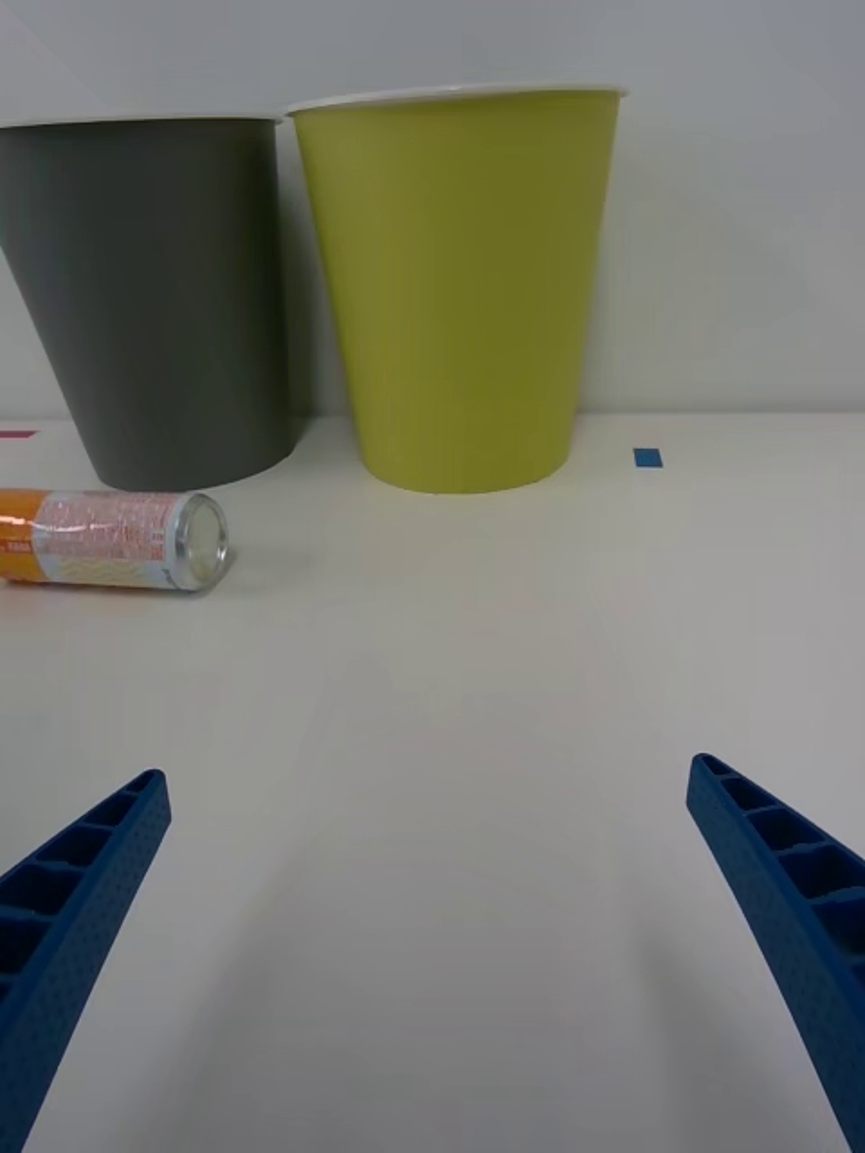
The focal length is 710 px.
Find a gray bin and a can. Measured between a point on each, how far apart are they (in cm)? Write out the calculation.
Gray bin: pixel (154, 285), depth ≈ 43.1 cm
Can: pixel (181, 543), depth ≈ 36.2 cm
Gap across the image ≈ 16.7 cm
Depth gap = 43.1 - 36.2 = 6.9 cm
Total distance = √(gap across the image² + depth gap²) = √(16.7² + 6.9²) = 18.1 cm
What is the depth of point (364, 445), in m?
0.514
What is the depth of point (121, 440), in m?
0.493
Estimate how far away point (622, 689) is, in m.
0.302
